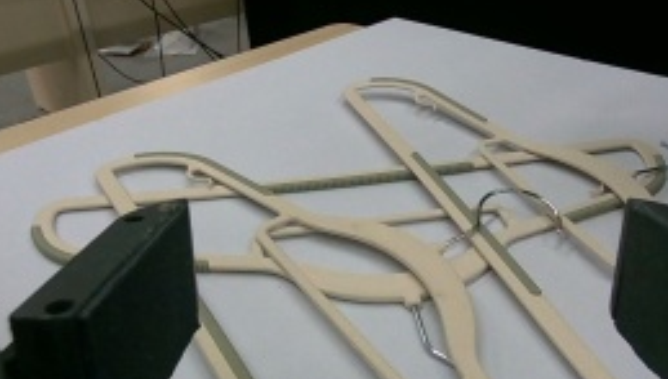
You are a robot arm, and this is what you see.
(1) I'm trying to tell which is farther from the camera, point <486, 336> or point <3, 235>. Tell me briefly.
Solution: Point <3, 235> lies farther out.
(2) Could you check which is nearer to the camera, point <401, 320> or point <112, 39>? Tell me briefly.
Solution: Point <401, 320>, it seems.
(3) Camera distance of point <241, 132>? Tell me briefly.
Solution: Looks like 44.8 cm.
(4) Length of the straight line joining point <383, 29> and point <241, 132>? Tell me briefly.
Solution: Estimated: 30.0 cm.
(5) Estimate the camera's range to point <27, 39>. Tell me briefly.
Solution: The camera is 157.5 cm from point <27, 39>.
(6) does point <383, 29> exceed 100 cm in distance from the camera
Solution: no
